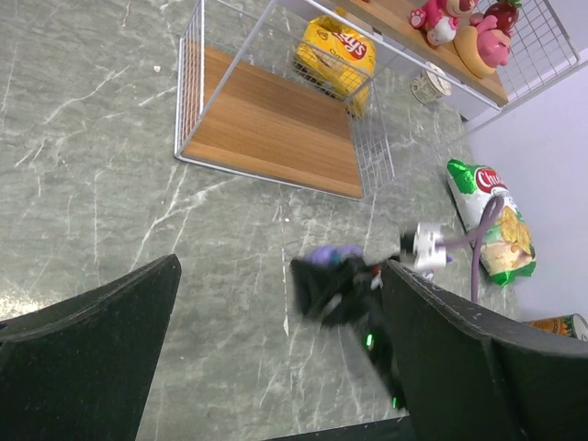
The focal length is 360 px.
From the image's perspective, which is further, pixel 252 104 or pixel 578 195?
pixel 578 195

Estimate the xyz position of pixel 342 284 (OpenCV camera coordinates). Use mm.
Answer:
(50, 62, 365)

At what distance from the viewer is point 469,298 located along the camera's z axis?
2.198ft

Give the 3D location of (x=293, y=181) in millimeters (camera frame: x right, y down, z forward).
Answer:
(1, -58, 510)

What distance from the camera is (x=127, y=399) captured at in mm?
105

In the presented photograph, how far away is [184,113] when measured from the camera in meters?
0.442

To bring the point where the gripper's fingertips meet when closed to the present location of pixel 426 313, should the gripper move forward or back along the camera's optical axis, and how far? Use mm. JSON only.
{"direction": "back", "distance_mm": 53}

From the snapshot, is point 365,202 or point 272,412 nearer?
point 272,412

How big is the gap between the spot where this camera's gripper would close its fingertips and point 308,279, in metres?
0.277

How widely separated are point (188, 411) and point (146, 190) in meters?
0.228

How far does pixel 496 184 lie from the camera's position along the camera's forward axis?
731 millimetres

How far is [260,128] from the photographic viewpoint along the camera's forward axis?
505 mm

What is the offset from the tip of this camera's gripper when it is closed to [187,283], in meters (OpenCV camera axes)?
(-0.105, 0.046, 0.231)

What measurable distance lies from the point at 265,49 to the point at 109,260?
43.2cm

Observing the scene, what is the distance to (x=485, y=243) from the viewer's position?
27.60 inches

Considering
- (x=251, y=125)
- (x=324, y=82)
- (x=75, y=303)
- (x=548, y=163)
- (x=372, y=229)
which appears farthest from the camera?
(x=548, y=163)

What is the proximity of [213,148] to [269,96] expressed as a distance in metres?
0.152

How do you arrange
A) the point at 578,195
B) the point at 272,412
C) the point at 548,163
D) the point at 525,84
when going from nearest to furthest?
the point at 272,412 < the point at 578,195 < the point at 548,163 < the point at 525,84

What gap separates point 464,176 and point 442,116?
253mm

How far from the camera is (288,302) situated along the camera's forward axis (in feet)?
1.450

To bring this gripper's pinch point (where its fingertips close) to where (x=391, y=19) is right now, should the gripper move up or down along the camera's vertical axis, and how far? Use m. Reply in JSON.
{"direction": "up", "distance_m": 0.191}

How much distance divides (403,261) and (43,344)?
1.035 ft

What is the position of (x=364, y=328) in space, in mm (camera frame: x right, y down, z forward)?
(73, 108, 366)

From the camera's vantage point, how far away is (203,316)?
0.376 meters

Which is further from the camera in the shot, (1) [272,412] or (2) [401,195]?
(2) [401,195]

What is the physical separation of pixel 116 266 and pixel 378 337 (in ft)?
0.870

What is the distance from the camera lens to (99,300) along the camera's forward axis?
9.5cm
